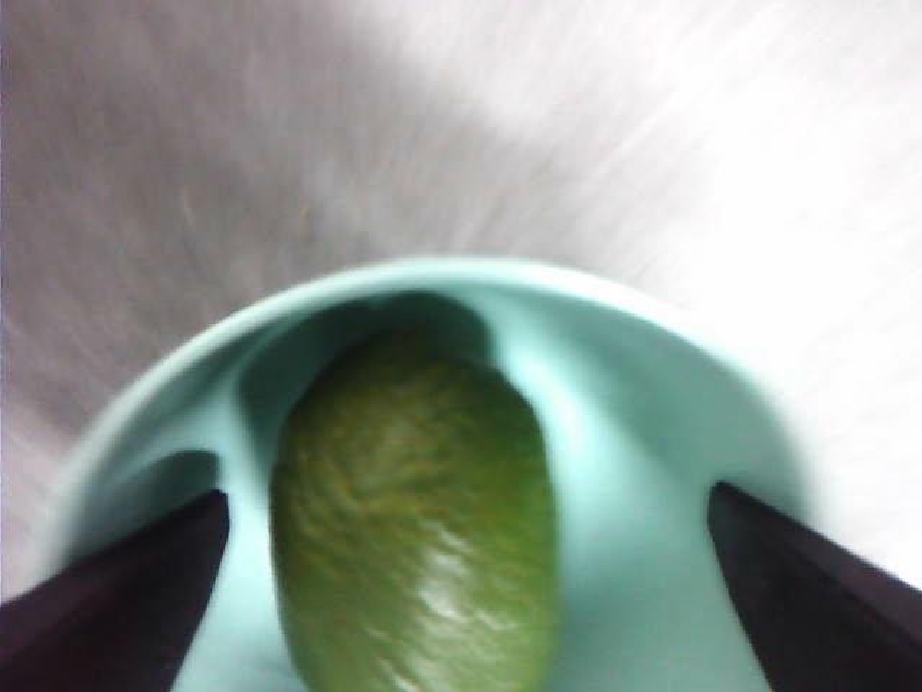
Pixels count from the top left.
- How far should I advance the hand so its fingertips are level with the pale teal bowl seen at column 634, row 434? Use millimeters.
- 25 mm
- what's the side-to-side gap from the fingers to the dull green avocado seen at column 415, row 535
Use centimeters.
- 1.0 cm left
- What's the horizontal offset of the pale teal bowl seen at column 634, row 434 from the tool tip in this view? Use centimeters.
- 3.5 cm right
